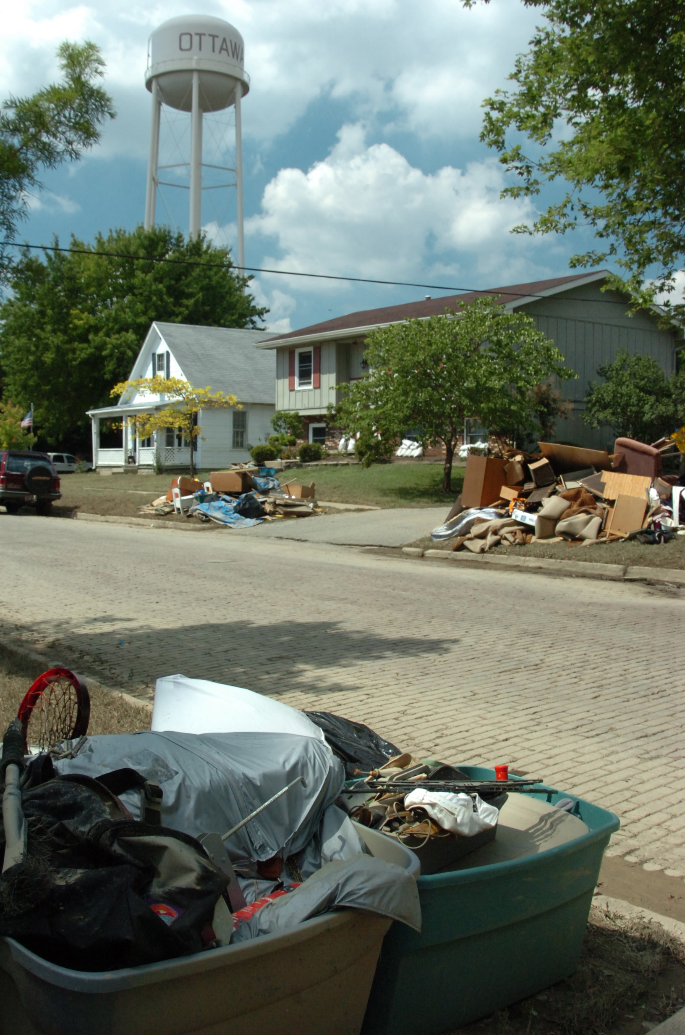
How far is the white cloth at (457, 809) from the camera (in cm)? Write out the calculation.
Endpoints: (405, 807), (498, 815)
Real size ≈ 30.6 cm
Size in the image = sqrt((498 - 405)^2 + (815 - 807)^2) = 93 px
Focal length ≈ 860 px
Distance from the camera = focal length * real size / size in the image = 860 * 30.6 / 93 = 283.0 cm
